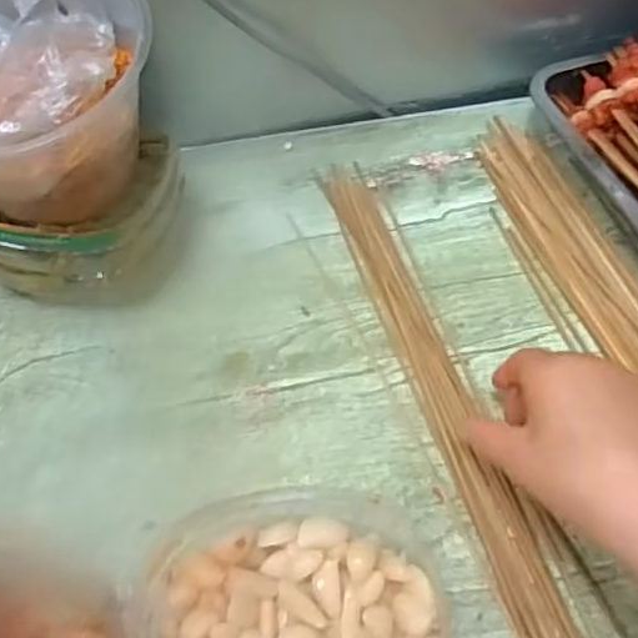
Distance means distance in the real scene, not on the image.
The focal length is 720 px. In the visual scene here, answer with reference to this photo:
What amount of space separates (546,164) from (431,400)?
0.790 ft

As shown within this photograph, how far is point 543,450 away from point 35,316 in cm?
35.7

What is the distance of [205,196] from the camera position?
588mm

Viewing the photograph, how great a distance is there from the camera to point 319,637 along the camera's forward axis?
1.234 feet

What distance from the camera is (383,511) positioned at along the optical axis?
44.6 cm

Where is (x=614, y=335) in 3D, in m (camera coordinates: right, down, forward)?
(0.193, 0.008, 0.514)

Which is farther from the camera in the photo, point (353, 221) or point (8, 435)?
point (353, 221)

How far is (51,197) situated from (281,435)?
212 mm

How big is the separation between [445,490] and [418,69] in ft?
1.22

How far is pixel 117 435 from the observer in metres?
0.47

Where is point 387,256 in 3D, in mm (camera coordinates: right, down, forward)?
(49, -48, 547)

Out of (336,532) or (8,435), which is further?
(8,435)

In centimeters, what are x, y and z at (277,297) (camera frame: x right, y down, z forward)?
(-3.2, -1.7, 53.3)

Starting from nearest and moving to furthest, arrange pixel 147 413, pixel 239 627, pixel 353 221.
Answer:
pixel 239 627
pixel 147 413
pixel 353 221

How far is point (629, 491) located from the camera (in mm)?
345

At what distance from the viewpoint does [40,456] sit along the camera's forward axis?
1.512 ft

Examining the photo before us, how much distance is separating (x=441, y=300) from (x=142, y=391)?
0.22m

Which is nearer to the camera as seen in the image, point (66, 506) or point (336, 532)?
point (336, 532)

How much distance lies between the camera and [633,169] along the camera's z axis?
55.2cm

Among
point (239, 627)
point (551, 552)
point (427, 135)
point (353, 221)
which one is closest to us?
point (239, 627)

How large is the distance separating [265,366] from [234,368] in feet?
0.07

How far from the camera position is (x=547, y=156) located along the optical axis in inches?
23.97

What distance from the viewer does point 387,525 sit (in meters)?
0.44
